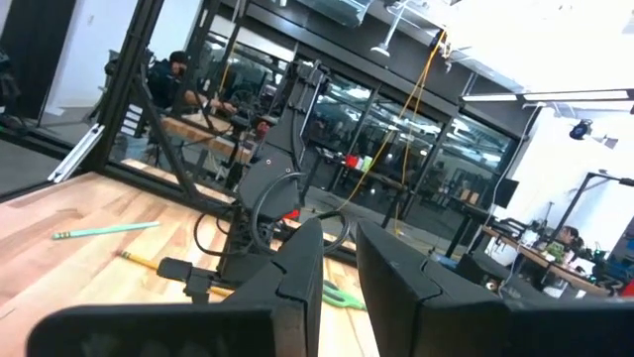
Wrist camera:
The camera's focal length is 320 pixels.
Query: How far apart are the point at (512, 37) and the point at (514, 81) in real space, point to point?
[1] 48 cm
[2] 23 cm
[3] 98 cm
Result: 3
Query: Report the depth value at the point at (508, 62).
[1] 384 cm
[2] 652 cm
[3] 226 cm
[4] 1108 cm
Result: 1
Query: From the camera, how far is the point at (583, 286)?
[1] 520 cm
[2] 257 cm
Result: 2
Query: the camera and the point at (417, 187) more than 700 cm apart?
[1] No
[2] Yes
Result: 1
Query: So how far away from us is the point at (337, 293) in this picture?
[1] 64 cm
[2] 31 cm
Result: 1
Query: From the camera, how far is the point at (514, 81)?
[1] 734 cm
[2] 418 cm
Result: 2
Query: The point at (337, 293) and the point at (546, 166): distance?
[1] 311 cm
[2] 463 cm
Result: 2
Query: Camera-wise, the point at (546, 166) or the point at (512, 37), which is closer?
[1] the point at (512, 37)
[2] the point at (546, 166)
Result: 1
